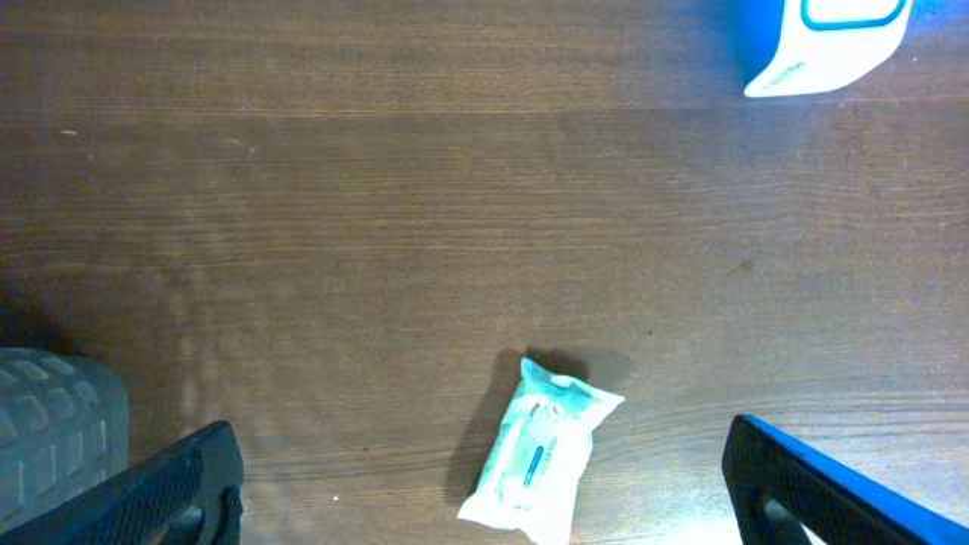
(1) How far does the packet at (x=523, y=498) sit to either side of the jaws?
Options: 0.027 m to the left | 0.027 m to the right
Solution: 0.027 m to the right
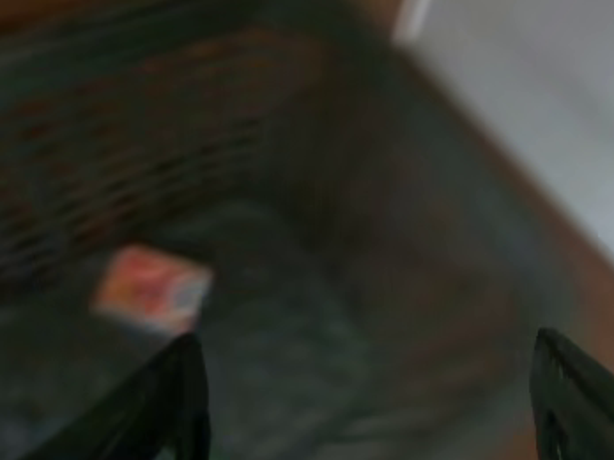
(2) How far does the basket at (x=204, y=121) sit to either side of the jaws?
Options: 0.137 m to the right | 0.137 m to the left
Solution: 0.137 m to the left
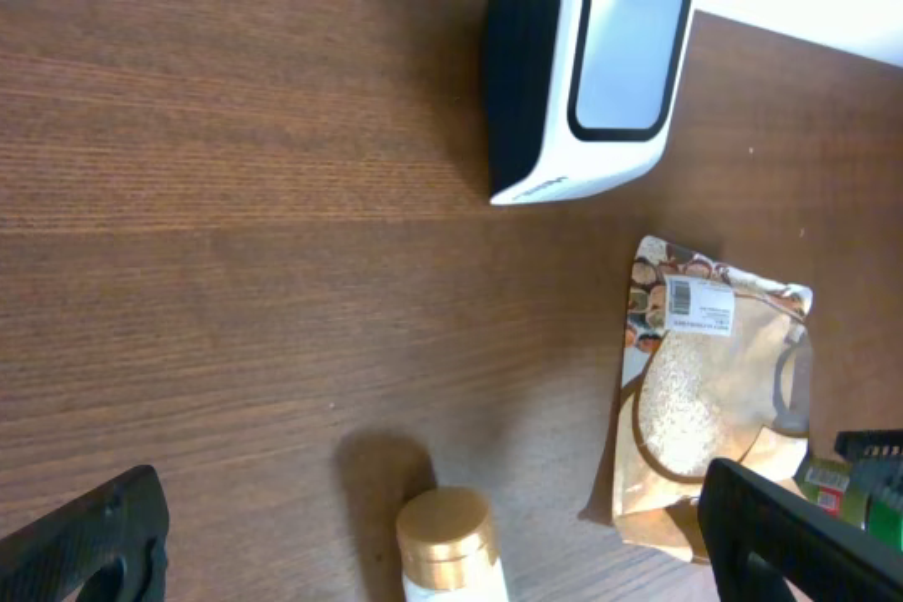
(3) How far does the packet at (x=714, y=370) sit to either side of the jaws?
Options: 0.189 m to the left | 0.189 m to the right
Solution: 0.189 m to the right
